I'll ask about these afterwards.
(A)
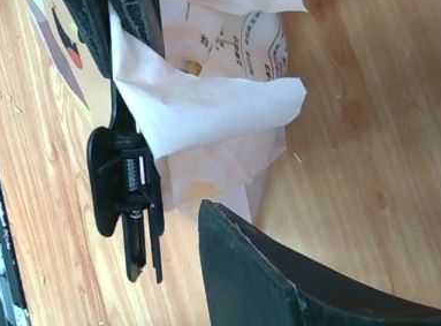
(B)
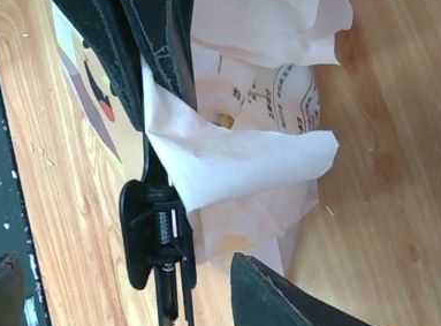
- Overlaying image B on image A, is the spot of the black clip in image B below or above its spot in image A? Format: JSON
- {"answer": "below"}
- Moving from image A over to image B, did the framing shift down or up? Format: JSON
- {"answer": "up"}
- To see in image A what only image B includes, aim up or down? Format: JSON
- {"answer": "up"}
